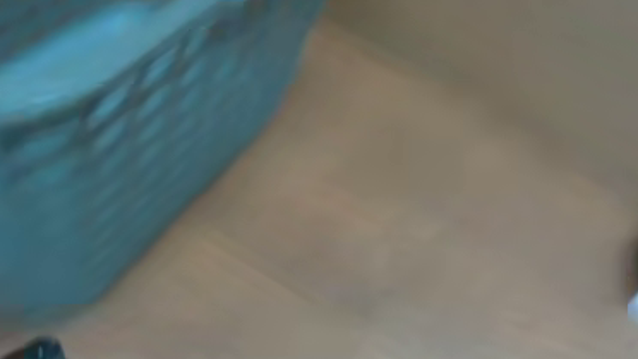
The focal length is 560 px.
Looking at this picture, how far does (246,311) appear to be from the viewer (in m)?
0.48

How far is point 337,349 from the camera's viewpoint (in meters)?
0.47

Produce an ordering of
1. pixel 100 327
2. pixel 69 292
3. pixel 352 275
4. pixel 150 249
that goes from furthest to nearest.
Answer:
pixel 352 275 → pixel 150 249 → pixel 100 327 → pixel 69 292

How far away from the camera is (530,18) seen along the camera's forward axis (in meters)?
0.59

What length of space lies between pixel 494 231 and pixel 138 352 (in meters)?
0.39

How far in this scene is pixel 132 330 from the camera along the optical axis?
44.8 centimetres

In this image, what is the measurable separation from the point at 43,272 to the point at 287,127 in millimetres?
351

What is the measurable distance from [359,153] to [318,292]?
0.20 metres

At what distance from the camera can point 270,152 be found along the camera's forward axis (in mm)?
609

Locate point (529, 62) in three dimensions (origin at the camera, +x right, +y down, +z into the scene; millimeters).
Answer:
(239, -132, 615)

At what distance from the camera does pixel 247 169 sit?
1.921ft

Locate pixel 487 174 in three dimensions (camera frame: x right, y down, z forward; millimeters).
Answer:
(209, -6, 675)

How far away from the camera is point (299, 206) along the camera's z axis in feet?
1.87

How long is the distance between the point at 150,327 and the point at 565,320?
1.307 feet

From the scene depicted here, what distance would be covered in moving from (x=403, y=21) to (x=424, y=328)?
367 mm

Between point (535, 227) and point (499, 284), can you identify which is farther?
point (535, 227)

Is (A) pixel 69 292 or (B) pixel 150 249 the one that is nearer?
(A) pixel 69 292

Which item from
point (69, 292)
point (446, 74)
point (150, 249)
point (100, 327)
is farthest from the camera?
point (446, 74)

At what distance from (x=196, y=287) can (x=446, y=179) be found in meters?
0.32

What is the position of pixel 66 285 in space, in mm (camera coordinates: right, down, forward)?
(-162, 68, 369)

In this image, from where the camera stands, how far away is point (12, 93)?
0.20 metres

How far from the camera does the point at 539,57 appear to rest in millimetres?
605

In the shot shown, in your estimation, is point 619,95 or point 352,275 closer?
point 352,275
